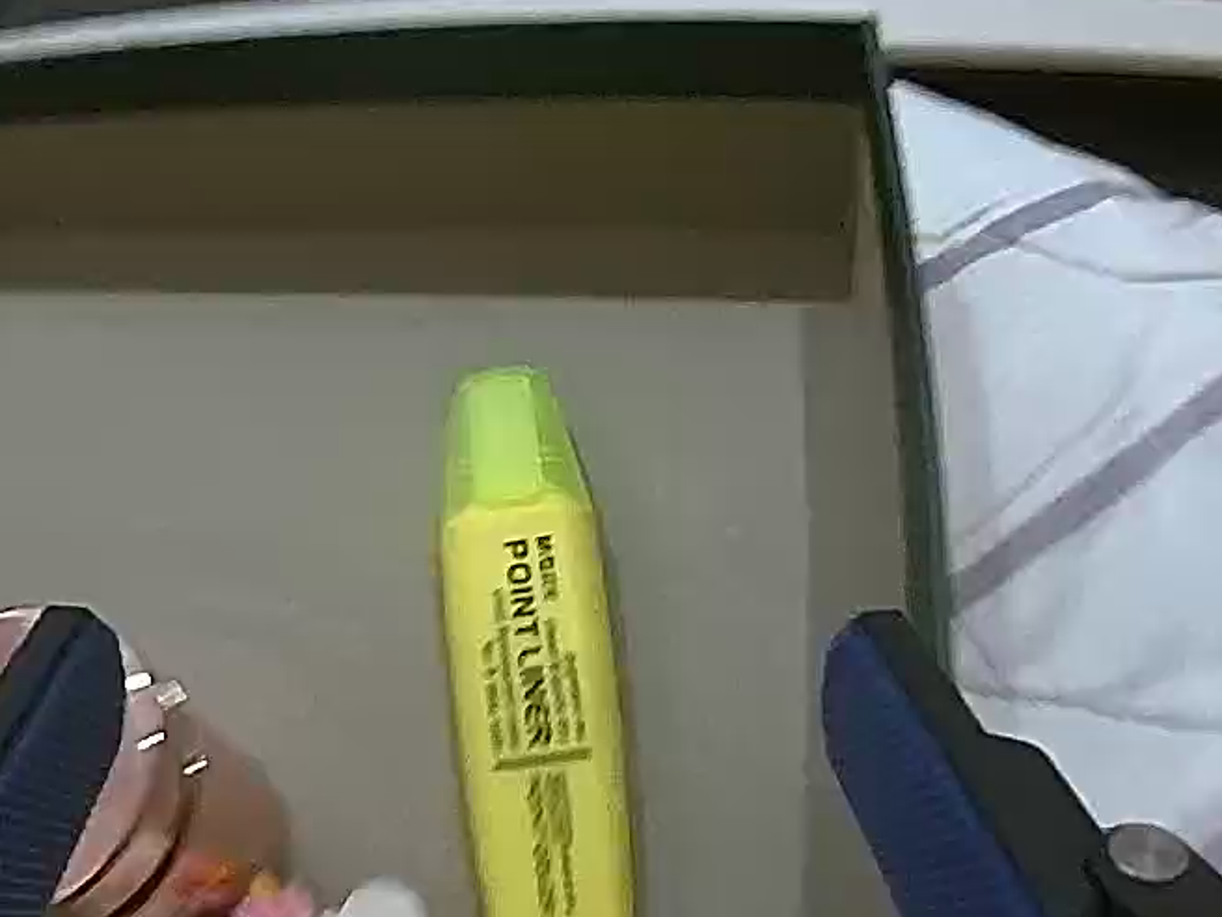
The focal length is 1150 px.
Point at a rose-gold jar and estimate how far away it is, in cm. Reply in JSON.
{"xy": [183, 826], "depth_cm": 13.9}
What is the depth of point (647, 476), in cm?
21.0
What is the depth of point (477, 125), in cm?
22.8
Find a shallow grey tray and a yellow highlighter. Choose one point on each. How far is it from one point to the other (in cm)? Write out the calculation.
Shallow grey tray: pixel (213, 287), depth ~ 25.7 cm
Yellow highlighter: pixel (535, 673), depth ~ 17.4 cm
Offset across the image ~ 9.3 cm
Depth offset = 25.7 - 17.4 = 8.3 cm
Straight-line distance = sqrt(offset across the image**2 + depth offset**2) = sqrt(9.3**2 + 8.3**2) = 12.5 cm
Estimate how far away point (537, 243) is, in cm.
24.2
